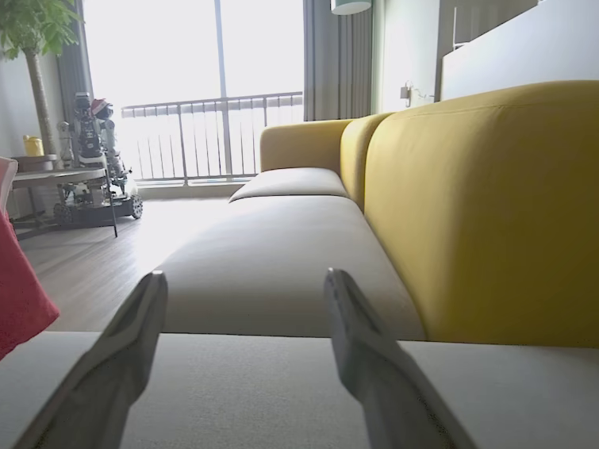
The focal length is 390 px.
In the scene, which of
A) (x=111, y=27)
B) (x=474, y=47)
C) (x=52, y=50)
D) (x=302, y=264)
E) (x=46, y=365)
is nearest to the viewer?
(x=46, y=365)

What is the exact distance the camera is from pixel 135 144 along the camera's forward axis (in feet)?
12.050

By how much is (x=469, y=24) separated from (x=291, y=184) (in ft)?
3.113

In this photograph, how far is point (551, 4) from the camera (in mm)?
915

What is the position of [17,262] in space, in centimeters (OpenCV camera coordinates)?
(-15.3, 2.2, 19.7)

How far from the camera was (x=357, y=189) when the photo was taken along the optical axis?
1.719m

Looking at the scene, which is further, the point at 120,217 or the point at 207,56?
the point at 207,56

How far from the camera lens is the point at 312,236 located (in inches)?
40.20

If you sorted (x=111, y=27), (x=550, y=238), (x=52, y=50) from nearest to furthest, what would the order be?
(x=550, y=238), (x=52, y=50), (x=111, y=27)

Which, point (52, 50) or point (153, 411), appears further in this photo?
point (52, 50)

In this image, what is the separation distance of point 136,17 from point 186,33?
0.490 m

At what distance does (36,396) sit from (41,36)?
3.222 m

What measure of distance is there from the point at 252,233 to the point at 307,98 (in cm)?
258.7

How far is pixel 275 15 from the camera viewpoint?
3326 mm

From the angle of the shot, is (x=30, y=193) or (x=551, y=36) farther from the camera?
(x=30, y=193)

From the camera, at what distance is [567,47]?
0.854 meters

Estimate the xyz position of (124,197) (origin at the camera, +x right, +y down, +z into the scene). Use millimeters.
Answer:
(-1325, -199, 2877)

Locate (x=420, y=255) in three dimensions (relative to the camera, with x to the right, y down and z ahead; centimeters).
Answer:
(21.1, 5.4, 73.8)

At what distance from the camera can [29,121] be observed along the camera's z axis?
3.070m

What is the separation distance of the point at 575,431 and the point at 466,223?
29.7cm

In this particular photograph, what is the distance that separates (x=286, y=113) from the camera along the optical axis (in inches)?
139.21

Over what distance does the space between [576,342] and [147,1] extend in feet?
12.738

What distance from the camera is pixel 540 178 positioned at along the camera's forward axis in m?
0.554
